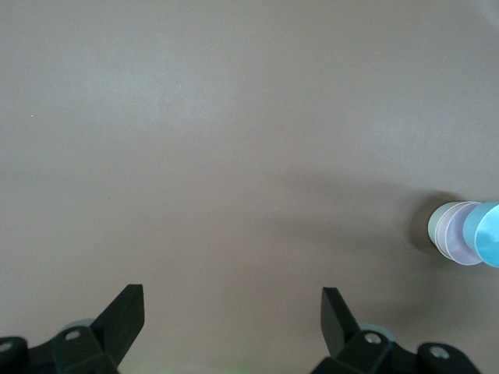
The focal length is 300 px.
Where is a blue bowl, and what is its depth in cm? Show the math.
Position in the image: (480, 229)
Edge pixels: (481, 204), (481, 257)
Apparent size = 257 - 204 = 53 px
Physical size ≈ 8.7 cm
Depth = focal length × physical size / apparent size = 300 × 8.7 / 53 = 49.2 cm
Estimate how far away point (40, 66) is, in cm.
55.0
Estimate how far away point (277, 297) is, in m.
0.624
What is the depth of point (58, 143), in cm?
57.3
